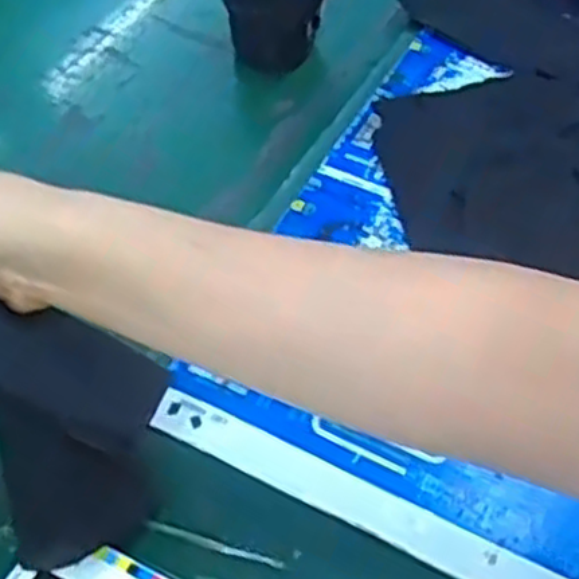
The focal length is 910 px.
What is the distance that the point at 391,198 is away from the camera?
548 millimetres

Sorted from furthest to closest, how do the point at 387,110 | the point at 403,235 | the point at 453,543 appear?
the point at 387,110 > the point at 403,235 > the point at 453,543

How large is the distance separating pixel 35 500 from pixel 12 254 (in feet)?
0.394

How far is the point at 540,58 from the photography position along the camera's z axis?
615 millimetres

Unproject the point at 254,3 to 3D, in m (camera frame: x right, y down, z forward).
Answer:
(-0.024, -0.189, 0.588)

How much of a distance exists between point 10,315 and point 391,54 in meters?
0.352

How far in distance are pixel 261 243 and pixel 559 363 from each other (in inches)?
4.64

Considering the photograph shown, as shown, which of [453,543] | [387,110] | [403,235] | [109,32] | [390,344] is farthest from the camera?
[109,32]

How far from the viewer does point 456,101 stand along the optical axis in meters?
0.586

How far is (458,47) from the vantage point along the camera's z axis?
633 millimetres

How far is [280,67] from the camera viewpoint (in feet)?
2.060

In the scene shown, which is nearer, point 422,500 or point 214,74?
point 422,500

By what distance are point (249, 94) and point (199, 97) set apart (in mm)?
35

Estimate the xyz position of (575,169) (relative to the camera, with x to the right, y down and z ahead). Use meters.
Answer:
(0.153, -0.063, 0.470)

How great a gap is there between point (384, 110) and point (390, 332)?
0.966 feet

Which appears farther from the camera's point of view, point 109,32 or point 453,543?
point 109,32

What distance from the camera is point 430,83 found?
24.05 inches

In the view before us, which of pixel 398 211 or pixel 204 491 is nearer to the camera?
pixel 204 491

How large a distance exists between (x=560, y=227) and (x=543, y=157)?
39 millimetres

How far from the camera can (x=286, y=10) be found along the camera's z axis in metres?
0.587

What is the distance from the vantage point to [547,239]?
0.470 m

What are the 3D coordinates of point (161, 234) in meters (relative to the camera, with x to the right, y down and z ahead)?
(-0.047, -0.021, 0.345)

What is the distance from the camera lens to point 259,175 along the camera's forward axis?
586 millimetres
